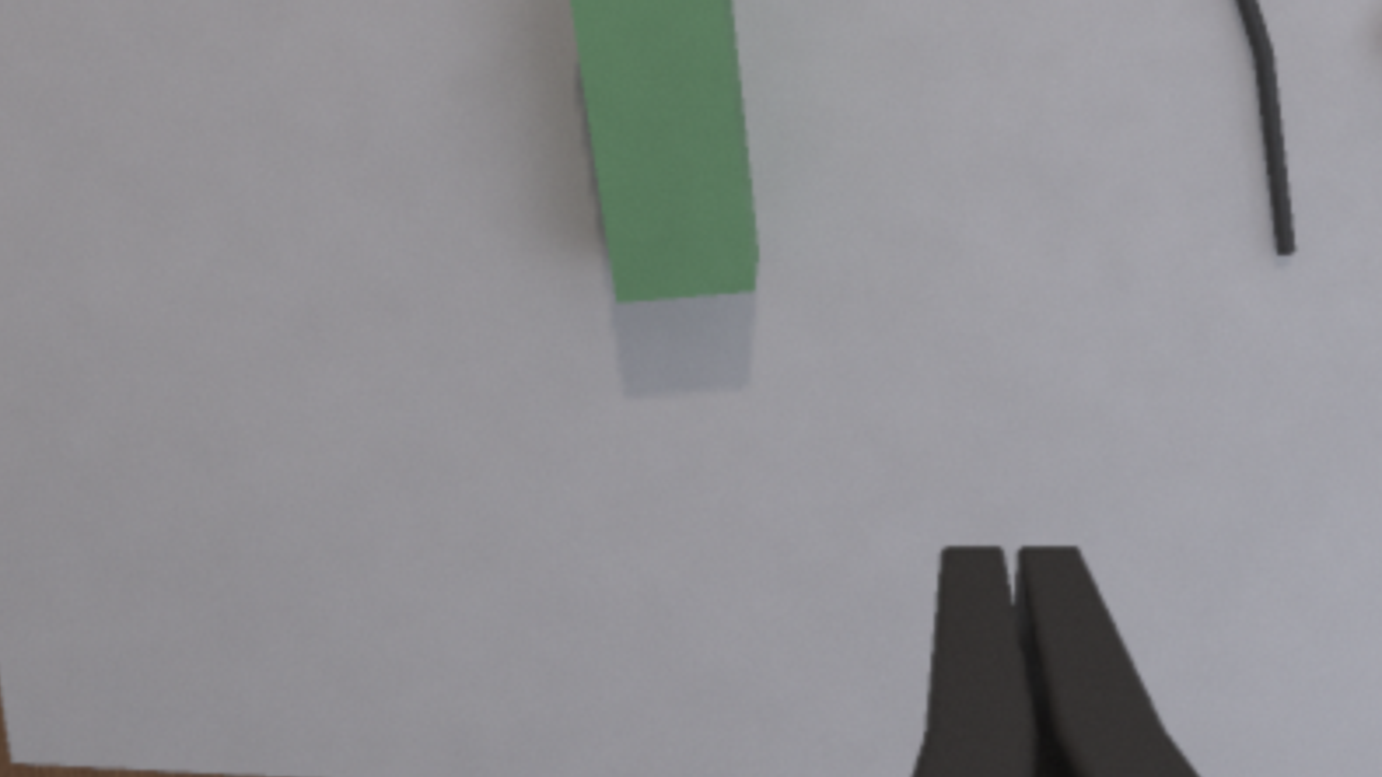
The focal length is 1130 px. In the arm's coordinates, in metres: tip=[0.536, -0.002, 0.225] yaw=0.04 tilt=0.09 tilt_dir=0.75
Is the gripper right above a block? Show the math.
Block: pixel (666, 117)
Going straight down, the gripper lands at: (848, 107)
Gap right in the image ≈ -0.052 m
Gap up in the image ≈ 0.004 m
Image right, in the arm's axes = (cos(yaw), sin(yaw)) = (cos(0.04), sin(0.04)) = (0.999, 0.040)
Image up, in the arm's axes = (-sin(yaw), cos(yaw)) = (-0.040, 0.999)
Move = gap right · image right + gap up · image up = -0.052 · (0.999, 0.040) + 0.004 · (-0.040, 0.999) = (-0.052, 0.002) m
Goal = tip + move = (0.536, -0.002) + (-0.052, 0.002) = (0.484, 0.000) m
Distance to move = √((-0.052)² + 0.002²) = 0.052 m
Lined up (within 0.02 m)? 0.052 ≥ 0.02, so no
